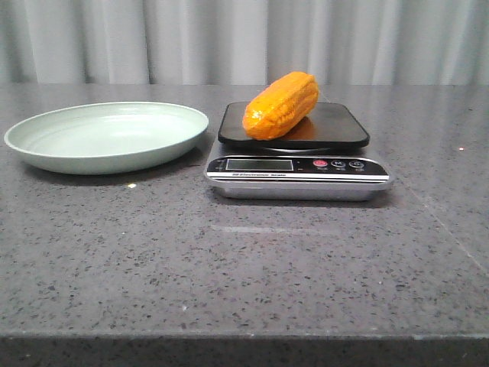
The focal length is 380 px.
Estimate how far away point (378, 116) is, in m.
0.780
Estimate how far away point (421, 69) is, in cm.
81.2
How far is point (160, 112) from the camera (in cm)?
47.8
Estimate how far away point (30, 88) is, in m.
0.837
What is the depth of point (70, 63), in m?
0.761
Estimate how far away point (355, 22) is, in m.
0.790
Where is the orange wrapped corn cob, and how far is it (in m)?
(281, 103), 0.310 m
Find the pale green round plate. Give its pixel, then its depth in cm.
(63, 140), 42.5 cm
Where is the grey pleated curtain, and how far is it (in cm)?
(43, 43), 73.4 cm
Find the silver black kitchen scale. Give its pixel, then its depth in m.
(293, 145), 0.323 m
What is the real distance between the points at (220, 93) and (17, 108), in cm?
43.4
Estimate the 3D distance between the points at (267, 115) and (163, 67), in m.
0.570
